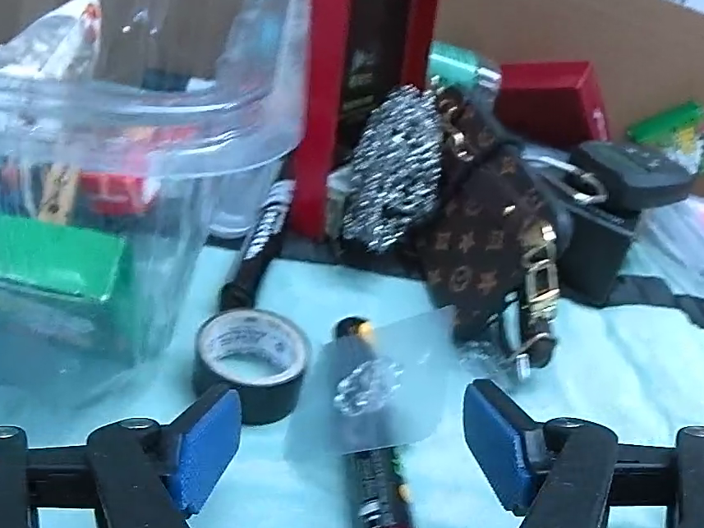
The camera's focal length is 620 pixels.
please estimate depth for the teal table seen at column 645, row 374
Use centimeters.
around 26.7 cm
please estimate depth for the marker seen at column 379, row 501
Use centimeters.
around 16.7 cm
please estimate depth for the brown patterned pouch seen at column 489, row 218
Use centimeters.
around 26.1 cm
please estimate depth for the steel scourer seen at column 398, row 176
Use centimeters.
around 27.6 cm
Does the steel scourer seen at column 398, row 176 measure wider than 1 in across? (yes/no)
yes
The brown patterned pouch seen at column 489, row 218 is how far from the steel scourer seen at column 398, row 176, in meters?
around 0.045 m
